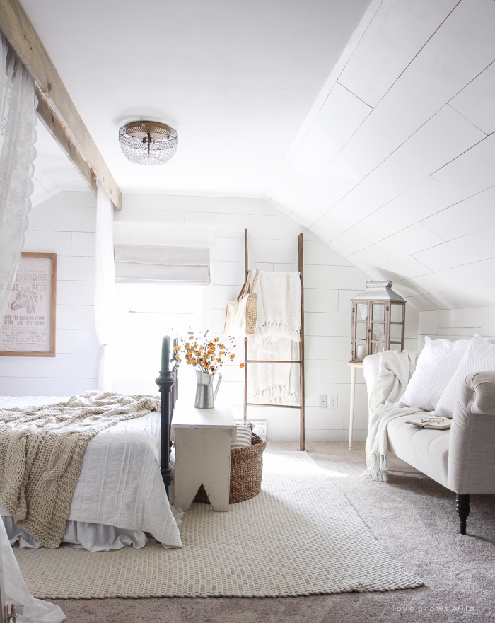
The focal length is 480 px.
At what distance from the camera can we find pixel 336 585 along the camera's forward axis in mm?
1878

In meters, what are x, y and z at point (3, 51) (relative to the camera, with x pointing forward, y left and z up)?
(1.70, 0.86, 0.92)

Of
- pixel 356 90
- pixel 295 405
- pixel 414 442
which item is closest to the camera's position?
pixel 356 90

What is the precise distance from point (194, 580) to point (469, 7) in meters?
2.23

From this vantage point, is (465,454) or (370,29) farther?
(465,454)

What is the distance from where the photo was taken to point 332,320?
431cm

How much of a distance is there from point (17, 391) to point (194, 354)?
6.77 feet

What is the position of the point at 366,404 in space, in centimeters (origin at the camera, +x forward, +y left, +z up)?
(434, -107, -83)

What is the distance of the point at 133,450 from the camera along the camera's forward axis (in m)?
2.21

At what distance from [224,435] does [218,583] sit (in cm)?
79

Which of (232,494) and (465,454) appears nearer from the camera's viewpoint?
(465,454)

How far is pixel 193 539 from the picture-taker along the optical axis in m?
2.27

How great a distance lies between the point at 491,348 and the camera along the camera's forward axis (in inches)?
107

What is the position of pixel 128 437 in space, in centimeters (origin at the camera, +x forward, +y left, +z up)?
(225, 56, -59)

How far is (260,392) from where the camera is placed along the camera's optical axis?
414 cm

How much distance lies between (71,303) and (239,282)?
1446 mm

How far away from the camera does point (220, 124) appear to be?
2814 millimetres

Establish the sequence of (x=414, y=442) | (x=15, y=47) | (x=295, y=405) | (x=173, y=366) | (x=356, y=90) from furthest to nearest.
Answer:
(x=295, y=405) → (x=173, y=366) → (x=414, y=442) → (x=356, y=90) → (x=15, y=47)

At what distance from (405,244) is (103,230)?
2.20 metres

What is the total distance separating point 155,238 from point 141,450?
93.3 inches

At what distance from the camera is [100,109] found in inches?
104

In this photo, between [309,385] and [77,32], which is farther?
[309,385]

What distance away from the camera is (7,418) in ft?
8.07
